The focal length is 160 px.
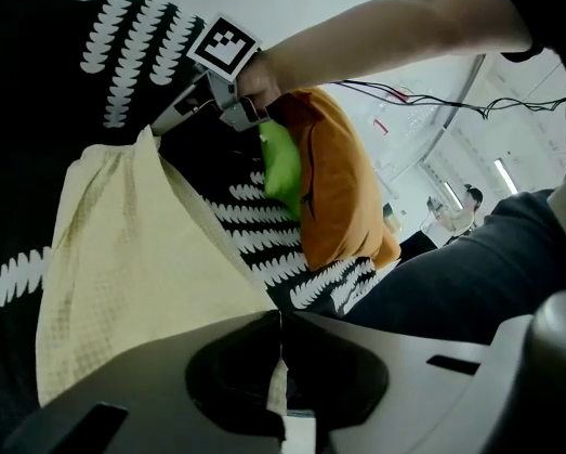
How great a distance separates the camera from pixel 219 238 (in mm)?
207

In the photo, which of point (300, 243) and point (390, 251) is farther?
point (390, 251)

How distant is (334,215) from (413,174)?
16.273 feet

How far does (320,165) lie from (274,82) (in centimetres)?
14.4

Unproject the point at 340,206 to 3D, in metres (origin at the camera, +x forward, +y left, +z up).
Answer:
(0.250, -0.091, 0.033)

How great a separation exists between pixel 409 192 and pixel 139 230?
16.679ft

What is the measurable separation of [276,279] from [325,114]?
30.7 centimetres

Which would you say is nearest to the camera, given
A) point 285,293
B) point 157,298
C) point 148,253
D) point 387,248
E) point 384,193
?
point 157,298

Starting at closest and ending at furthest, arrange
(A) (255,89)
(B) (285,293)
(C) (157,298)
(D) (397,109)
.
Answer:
(C) (157,298) → (A) (255,89) → (B) (285,293) → (D) (397,109)

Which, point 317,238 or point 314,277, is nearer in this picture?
point 317,238

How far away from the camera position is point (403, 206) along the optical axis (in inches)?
150.55

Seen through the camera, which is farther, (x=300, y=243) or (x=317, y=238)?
(x=300, y=243)

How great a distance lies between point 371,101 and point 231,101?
1.049 metres

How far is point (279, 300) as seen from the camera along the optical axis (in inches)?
9.15

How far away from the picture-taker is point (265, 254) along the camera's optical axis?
26.6cm

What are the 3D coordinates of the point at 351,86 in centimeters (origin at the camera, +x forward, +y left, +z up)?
(61.2, -33.1, 67.4)

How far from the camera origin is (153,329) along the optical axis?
0.351ft

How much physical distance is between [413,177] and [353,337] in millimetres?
5133

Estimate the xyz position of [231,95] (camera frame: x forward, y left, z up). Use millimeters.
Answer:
(164, 62, 161)

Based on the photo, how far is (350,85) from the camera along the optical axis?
0.605 meters

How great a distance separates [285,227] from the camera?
338 mm

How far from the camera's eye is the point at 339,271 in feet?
1.291

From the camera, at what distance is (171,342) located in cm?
5.3
